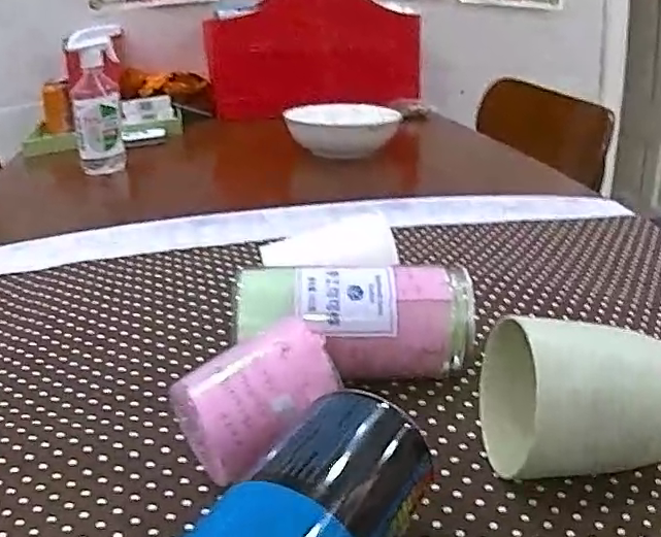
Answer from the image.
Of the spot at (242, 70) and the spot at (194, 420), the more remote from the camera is the spot at (242, 70).
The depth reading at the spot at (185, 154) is 954 millimeters.
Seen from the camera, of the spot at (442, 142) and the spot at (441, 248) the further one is the spot at (442, 142).
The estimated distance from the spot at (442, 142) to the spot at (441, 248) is 469 millimeters.
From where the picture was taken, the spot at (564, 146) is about 1090 millimeters away.
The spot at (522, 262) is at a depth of 556 millimeters.
